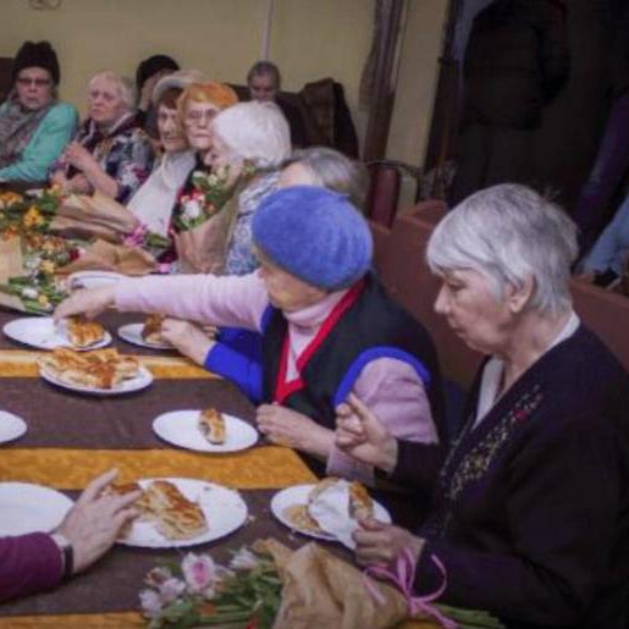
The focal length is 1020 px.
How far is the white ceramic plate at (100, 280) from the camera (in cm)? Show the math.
Endpoints: (68, 281), (125, 277)
Real size ≈ 18.4 cm
Size in pixels = √((125 - 68)² + (281 - 277)²) = 57 px
Depth = focal length · real size / size in pixels = 1020 · 18.4 / 57 = 329.3 cm
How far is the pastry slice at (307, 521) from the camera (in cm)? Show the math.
Endpoints: (285, 509), (325, 534)
Real size ≈ 8.3 cm
Size in pixels = √((325 - 285)² + (534 - 509)²) = 47 px
Depth = focal length · real size / size in pixels = 1020 · 8.3 / 47 = 180.1 cm
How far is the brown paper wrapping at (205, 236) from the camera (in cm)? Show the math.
Endpoints: (230, 199), (211, 273)
Real size ≈ 25.0 cm
Size in pixels = √((230 - 211)² + (273 - 199)²) = 76 px
Depth = focal length · real size / size in pixels = 1020 · 25.0 / 76 = 335.5 cm
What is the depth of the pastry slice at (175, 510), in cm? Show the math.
Endpoints: (158, 479), (189, 539)
Real size ≈ 11.5 cm
Size in pixels = √((189 - 158)² + (539 - 479)²) = 68 px
Depth = focal length · real size / size in pixels = 1020 · 11.5 / 68 = 172.5 cm
